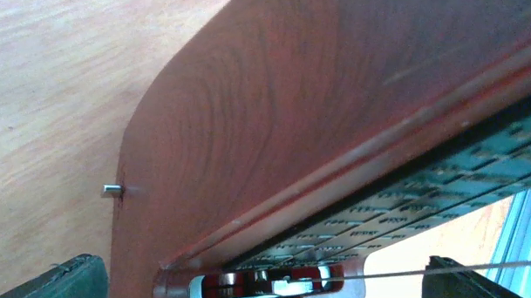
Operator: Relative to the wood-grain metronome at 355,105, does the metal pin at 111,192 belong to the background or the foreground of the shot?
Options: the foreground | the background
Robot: the background
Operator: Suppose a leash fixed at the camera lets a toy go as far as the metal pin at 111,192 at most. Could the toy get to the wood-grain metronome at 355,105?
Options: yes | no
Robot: yes
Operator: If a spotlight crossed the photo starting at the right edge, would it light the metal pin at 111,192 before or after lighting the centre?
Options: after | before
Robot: after
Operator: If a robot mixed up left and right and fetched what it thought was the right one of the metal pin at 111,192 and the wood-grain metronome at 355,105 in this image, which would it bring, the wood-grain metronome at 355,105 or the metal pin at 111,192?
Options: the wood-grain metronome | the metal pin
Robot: the metal pin
